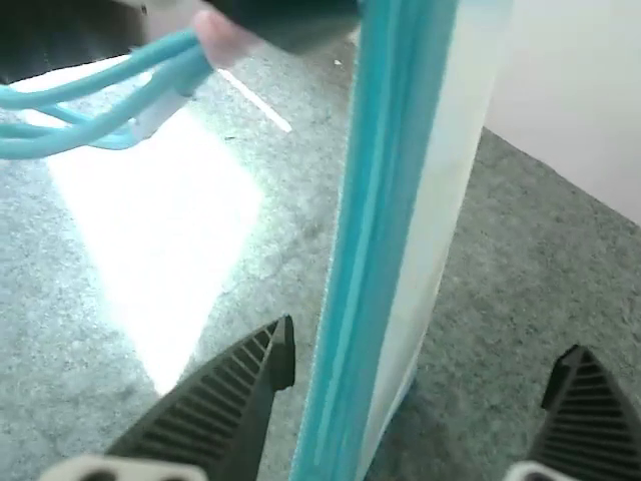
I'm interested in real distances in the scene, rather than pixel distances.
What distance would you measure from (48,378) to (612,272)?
374 mm

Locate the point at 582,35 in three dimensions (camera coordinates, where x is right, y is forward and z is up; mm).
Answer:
(187, 336, 153)

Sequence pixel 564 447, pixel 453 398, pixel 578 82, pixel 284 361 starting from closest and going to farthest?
pixel 564 447 < pixel 284 361 < pixel 453 398 < pixel 578 82

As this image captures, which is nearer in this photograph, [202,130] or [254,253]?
[254,253]

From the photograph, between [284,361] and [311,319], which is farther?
[311,319]

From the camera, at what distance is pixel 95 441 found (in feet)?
0.763

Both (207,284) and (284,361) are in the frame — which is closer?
(284,361)

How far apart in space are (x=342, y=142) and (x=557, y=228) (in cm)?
19.1

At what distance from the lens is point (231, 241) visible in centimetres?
32.2

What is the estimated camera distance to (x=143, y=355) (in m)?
0.263

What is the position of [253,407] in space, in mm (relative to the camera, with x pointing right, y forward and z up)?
(-16, 97, -36)

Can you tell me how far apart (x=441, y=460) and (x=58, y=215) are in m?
0.297

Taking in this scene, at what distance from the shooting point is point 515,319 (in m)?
0.299

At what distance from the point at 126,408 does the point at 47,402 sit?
4.2 centimetres

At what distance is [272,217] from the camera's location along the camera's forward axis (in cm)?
33.8

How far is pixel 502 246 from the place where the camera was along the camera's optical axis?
338 mm

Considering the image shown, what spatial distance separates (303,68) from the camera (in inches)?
18.52

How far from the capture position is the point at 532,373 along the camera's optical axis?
276mm

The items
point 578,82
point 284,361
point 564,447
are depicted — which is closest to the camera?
point 564,447

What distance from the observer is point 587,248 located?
344mm

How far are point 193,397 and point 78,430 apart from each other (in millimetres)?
188

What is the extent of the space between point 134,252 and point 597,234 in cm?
34.4

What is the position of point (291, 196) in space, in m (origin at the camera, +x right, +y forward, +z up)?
(-0.030, 0.354, 0.035)
